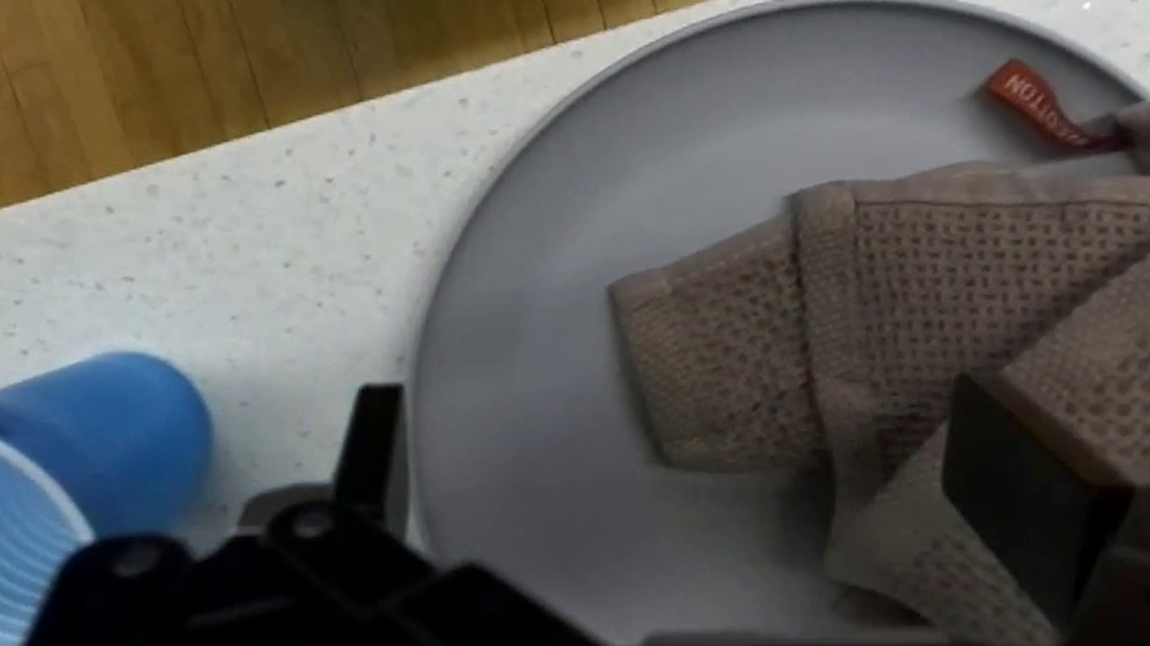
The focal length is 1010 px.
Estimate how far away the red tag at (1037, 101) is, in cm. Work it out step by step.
Physical span ≈ 3.8 cm
Endpoints: (996, 71), (1102, 149)
Span in pixels = √((1102 - 996)² + (149 - 71)²) = 132 px
Distance from the camera = focal length × physical span / span in pixels = 1010 × 3.8 / 132 = 29.1 cm
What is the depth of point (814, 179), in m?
0.310
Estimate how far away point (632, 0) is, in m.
1.123
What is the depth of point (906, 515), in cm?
26.7
